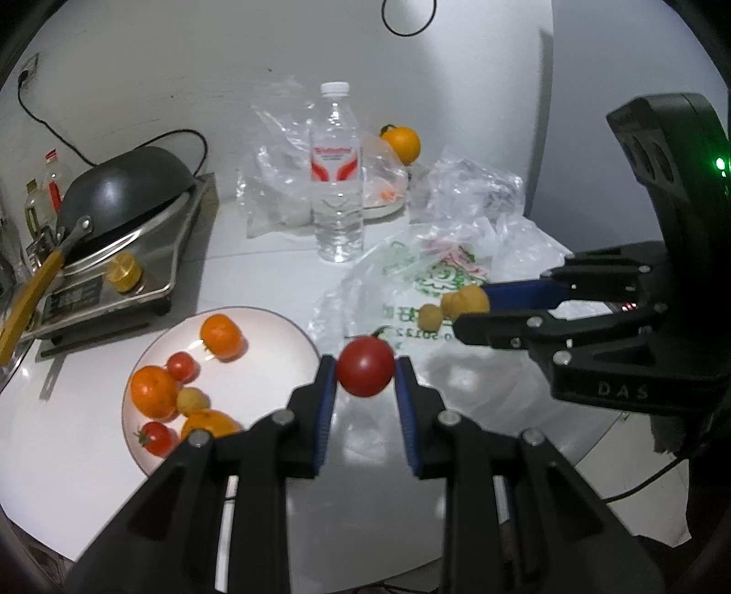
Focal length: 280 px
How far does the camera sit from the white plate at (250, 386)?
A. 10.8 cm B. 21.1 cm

B. 21.1 cm

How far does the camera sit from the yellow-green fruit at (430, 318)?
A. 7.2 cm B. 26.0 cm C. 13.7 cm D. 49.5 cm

B. 26.0 cm

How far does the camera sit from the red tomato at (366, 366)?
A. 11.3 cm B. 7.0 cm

A. 11.3 cm

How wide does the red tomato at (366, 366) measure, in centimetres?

2.4 cm

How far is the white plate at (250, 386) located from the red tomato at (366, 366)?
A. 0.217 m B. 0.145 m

B. 0.145 m

